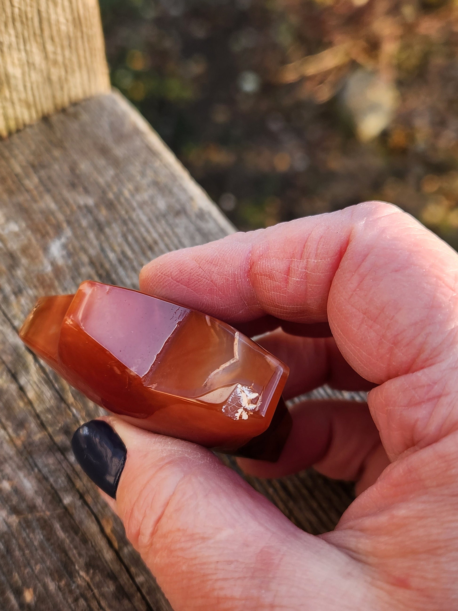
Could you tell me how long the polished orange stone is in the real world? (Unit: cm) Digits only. 5.3
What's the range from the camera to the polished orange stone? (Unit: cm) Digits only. 12.4
